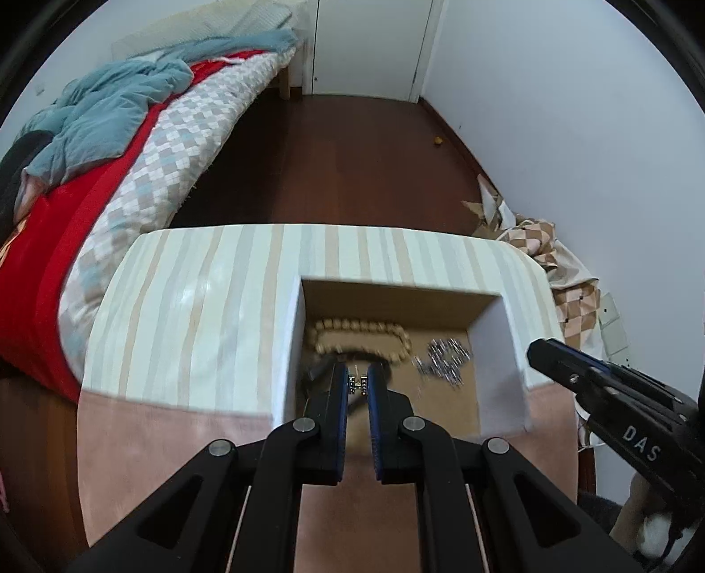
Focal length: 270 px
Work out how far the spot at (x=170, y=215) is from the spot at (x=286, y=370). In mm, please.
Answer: 393
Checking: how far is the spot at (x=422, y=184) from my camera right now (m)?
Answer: 1.170
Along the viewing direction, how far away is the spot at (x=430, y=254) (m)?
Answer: 0.321
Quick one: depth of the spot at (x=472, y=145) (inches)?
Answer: 49.9
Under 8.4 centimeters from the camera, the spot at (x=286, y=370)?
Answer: no
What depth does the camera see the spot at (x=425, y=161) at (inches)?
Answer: 51.2
